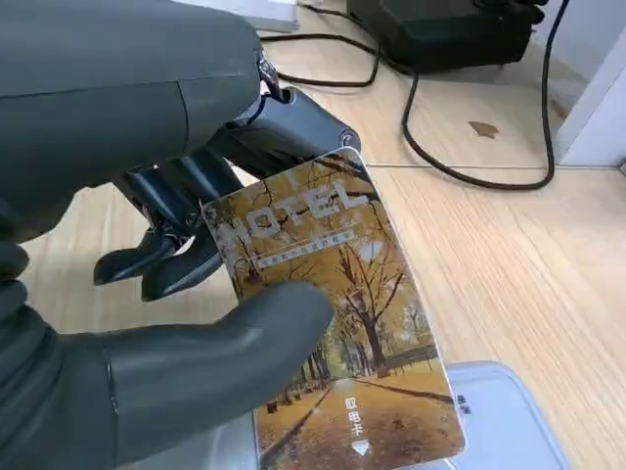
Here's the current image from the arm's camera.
Query: How far does the camera sit from pixel column 92, row 255? Spell it out.
Result: Twenty-one centimetres.
Query: How far does the camera sit from pixel column 74, row 290? Spell it out.
Result: Nineteen centimetres.
Query: How far does the camera sit from pixel column 440, row 318? Spell it out.
Result: Twenty centimetres.
Query: How far does the camera sit from pixel column 164, row 308? Spell it out.
Result: Nineteen centimetres.
Query: How far does the camera sit from pixel column 235, row 441? Spell it out.
Result: Fifteen centimetres.
